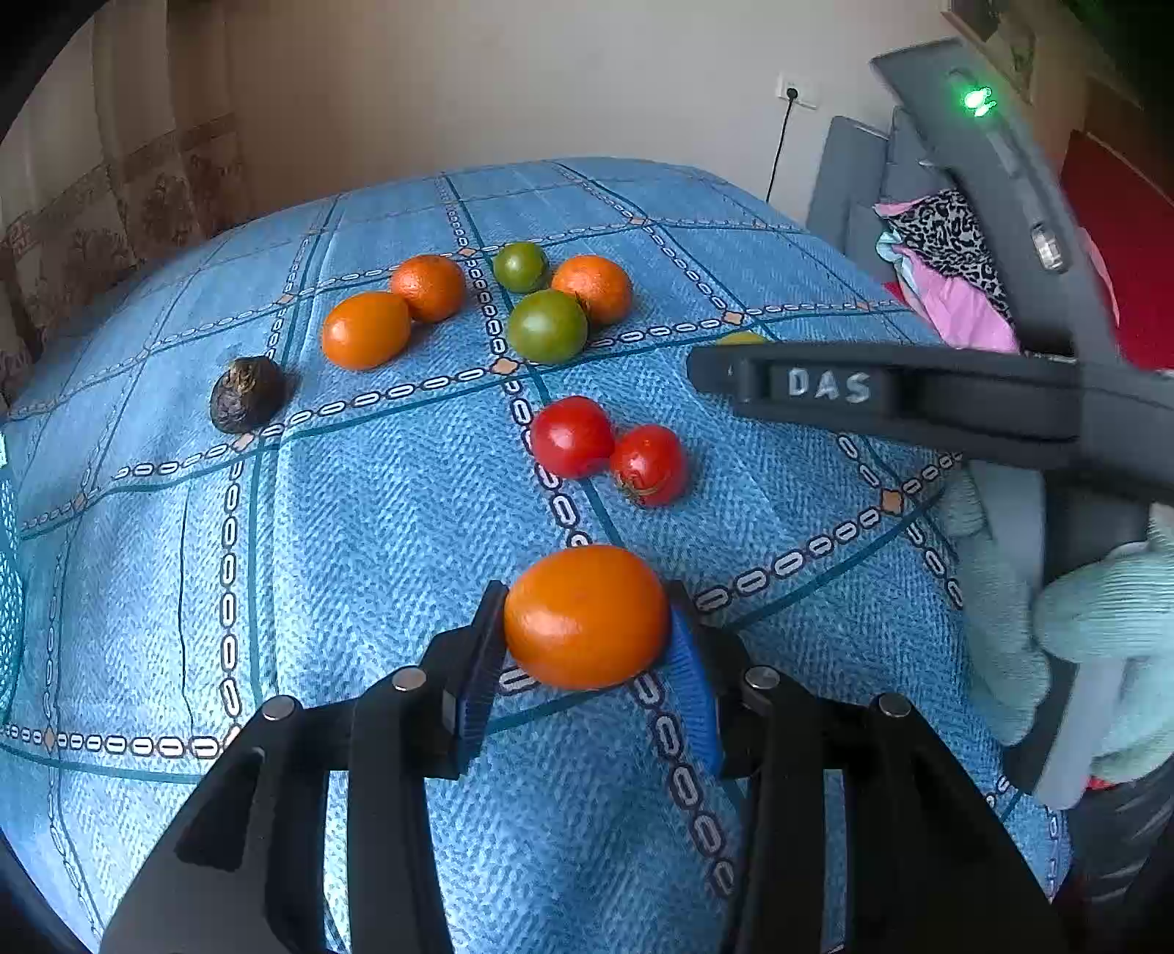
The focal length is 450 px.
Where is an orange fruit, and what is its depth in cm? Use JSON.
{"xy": [588, 610], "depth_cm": 9.9}
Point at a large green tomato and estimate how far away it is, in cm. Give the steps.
Position in the image: (548, 323)
Edges: (508, 326), (587, 326)
Span in pixels = 587 - 508 = 79 px
Actual span: about 3.3 cm
Distance = focal length * actual span / span in pixels = 450 * 3.3 / 79 = 18.8 cm
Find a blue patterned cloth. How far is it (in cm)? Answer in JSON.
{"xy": [572, 787], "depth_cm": 9.6}
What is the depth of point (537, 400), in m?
0.179
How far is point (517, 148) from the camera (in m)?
0.893
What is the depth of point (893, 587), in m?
0.133
